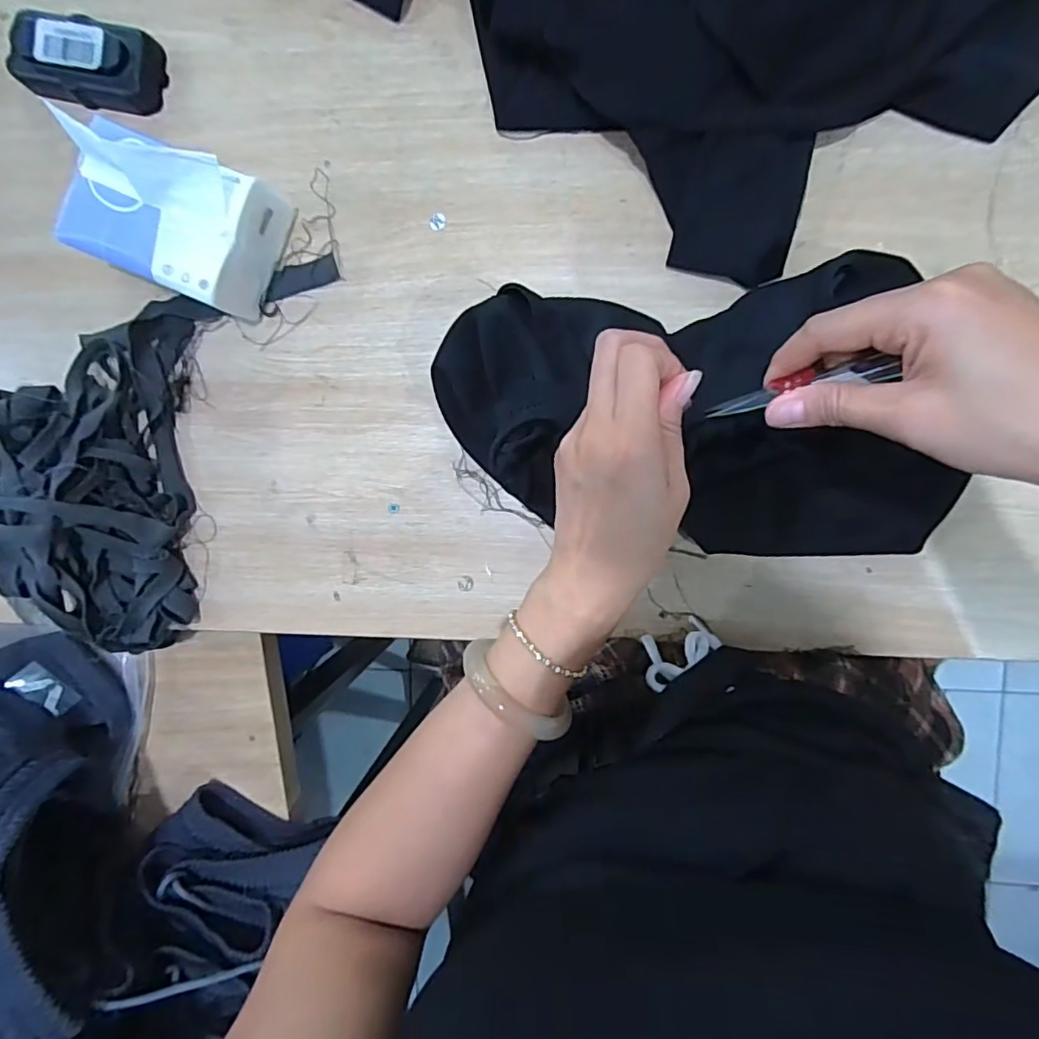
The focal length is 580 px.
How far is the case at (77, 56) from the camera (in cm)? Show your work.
Edges: (9, 42), (169, 80)
True size ≈ 11.5 cm
Size in pixels = √((169 - 9)² + (80 - 42)²) = 164 px
Depth = focal length · true size / size in pixels = 580 · 11.5 / 164 = 40.7 cm
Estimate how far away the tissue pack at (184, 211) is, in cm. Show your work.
Edges: (45, 107), (294, 213)
True size ≈ 17.8 cm
Size in pixels = √((294 - 45)² + (213 - 107)²) = 271 px
Depth = focal length · true size / size in pixels = 580 · 17.8 / 271 = 38.1 cm
